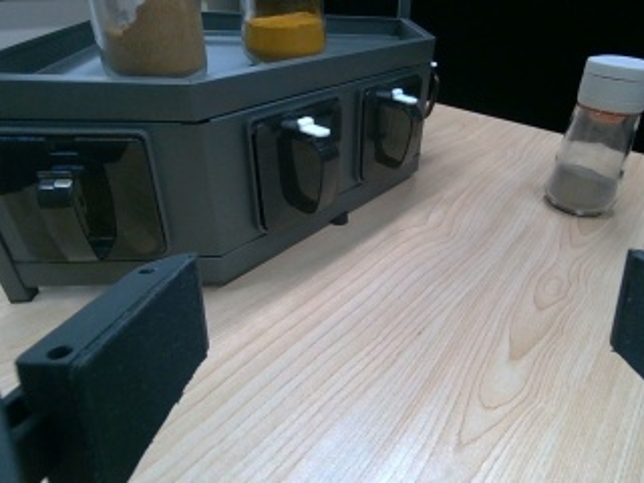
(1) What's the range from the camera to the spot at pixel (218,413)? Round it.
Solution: approx. 9 in
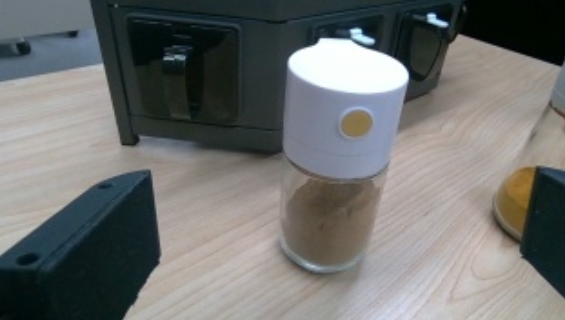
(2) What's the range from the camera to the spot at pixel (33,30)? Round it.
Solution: approx. 57 in
